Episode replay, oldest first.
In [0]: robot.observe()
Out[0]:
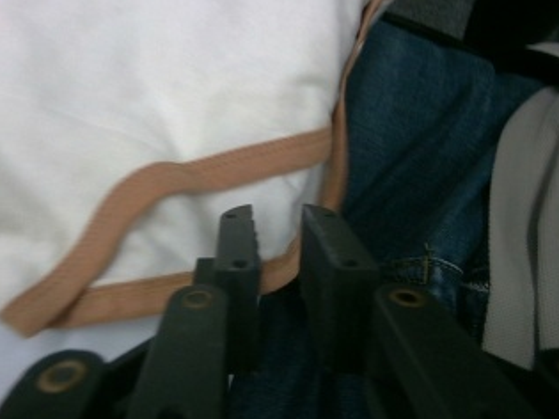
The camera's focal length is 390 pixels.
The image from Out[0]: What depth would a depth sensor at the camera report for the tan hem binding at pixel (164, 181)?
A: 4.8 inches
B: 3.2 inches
A
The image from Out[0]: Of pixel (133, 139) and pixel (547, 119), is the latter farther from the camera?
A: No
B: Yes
B
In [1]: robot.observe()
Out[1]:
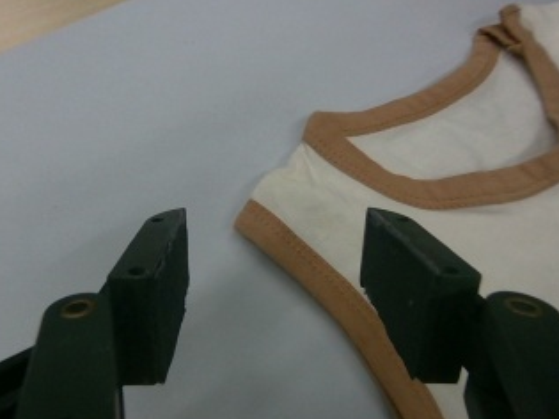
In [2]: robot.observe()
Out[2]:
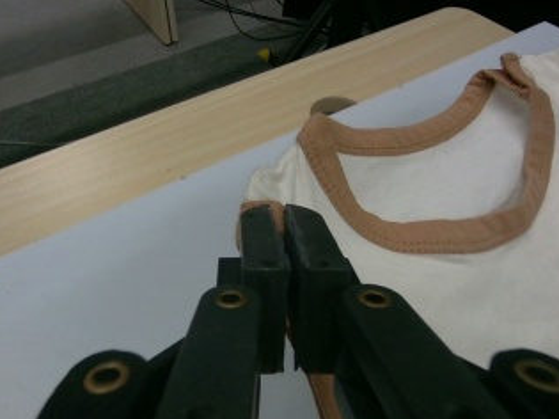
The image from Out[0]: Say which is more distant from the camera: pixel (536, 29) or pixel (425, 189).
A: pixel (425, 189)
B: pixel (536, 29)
B
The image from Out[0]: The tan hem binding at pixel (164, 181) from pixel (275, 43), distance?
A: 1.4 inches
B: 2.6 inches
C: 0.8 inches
B
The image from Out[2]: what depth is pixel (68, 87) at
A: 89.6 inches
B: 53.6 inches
B
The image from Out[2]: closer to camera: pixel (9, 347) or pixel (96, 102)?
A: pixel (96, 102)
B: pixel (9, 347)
B
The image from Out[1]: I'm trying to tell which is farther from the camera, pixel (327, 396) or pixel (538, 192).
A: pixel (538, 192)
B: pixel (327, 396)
A
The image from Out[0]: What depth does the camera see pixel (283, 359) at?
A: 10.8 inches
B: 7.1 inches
B
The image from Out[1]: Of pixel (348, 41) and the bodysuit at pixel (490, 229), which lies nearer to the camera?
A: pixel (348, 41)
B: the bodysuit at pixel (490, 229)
B
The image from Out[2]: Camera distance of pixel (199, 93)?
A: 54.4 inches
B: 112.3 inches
A
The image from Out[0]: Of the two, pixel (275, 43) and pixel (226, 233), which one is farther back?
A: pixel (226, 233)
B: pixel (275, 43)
B
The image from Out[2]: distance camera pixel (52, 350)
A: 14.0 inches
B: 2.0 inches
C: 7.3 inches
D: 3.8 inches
C
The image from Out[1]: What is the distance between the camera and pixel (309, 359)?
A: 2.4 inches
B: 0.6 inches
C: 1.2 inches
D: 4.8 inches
D
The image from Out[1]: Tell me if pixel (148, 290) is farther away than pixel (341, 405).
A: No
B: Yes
A
